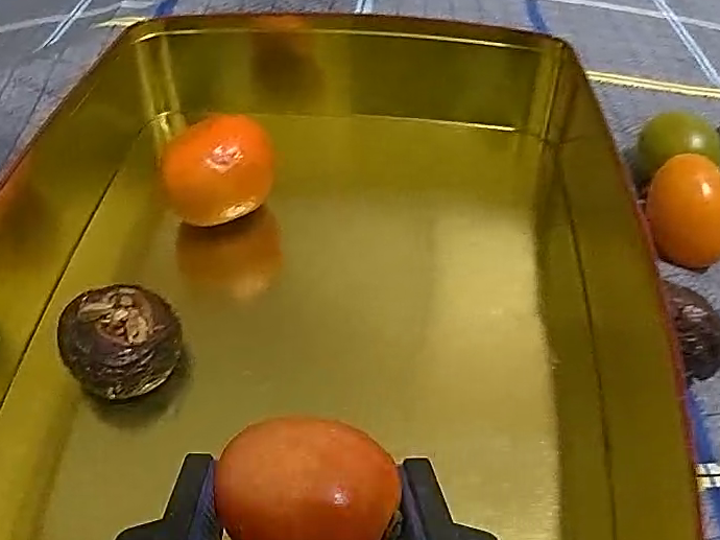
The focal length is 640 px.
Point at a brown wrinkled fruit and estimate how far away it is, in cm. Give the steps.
Location: (122, 343)
Edges: (87, 290), (155, 392)
Size in pixels = √((155 - 87)² + (392 - 290)²) = 123 px
Physical size ≈ 3.4 cm
Depth = focal length × physical size / size in pixels = 640 × 3.4 / 123 = 17.7 cm
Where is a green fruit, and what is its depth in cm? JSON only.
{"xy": [678, 141], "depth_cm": 20.4}
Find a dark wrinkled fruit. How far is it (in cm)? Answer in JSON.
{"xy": [696, 329], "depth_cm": 15.3}
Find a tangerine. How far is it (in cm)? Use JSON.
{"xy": [219, 170], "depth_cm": 19.7}
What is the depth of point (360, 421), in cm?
17.1
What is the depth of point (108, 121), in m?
0.229
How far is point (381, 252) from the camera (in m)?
0.210
